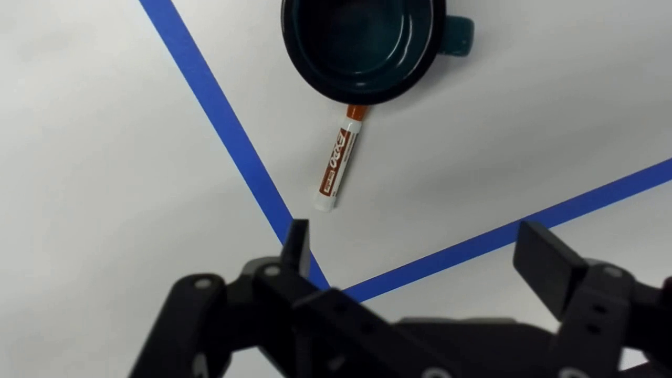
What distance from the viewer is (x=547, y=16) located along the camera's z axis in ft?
1.051

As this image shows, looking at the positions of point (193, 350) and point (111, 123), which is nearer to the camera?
point (193, 350)

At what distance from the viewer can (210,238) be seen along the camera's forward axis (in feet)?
1.288

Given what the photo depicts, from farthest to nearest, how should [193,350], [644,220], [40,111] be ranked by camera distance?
[644,220] > [40,111] > [193,350]

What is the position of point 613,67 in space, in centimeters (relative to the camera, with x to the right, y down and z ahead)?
(24.2, -10.8, 33.8)

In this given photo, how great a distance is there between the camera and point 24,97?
333 millimetres

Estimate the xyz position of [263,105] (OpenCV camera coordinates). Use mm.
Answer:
(-66, -75, 342)

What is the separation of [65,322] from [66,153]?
20.3cm

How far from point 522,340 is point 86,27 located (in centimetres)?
37.3

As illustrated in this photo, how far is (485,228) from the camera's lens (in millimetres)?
398

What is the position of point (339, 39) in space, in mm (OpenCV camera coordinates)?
(1, -118, 301)

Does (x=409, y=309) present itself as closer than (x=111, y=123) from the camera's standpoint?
No

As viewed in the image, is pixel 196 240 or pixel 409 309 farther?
pixel 409 309

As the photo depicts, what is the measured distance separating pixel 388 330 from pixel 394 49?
0.824 feet

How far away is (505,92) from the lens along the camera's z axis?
34.4 cm

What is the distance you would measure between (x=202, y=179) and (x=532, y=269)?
303 mm

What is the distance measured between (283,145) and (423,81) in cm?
13.8

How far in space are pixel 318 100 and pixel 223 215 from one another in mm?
149

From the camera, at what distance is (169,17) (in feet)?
1.025

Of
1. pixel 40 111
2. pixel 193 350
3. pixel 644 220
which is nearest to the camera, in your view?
pixel 193 350

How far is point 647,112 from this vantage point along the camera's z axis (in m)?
0.354

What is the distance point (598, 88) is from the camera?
345 mm

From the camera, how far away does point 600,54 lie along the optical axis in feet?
1.095
